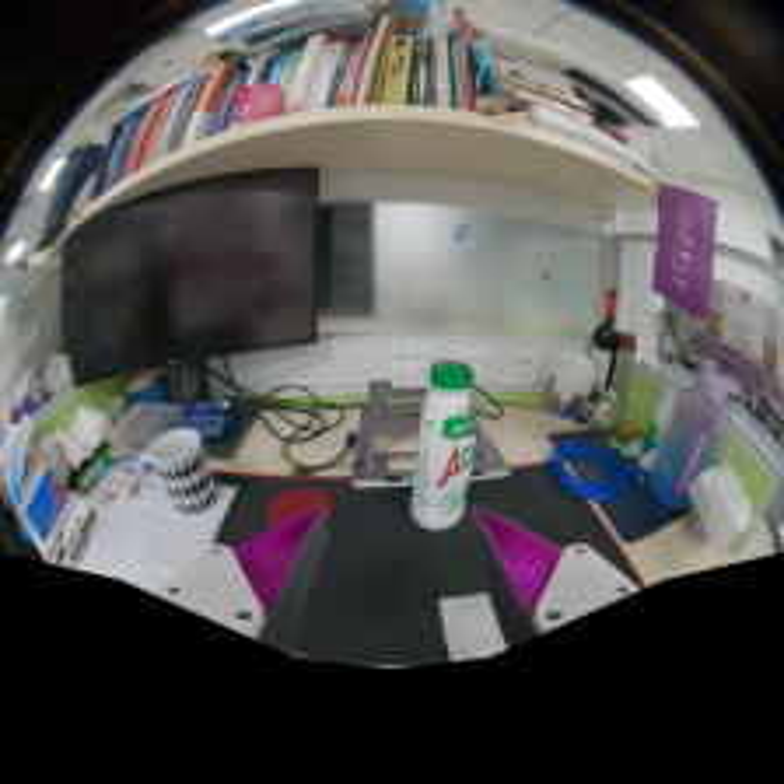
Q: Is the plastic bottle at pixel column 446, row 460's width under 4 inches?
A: Yes
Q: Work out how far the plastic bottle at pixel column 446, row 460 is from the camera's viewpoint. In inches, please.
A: 12.1
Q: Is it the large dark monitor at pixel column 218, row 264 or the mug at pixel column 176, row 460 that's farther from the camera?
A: large dark monitor
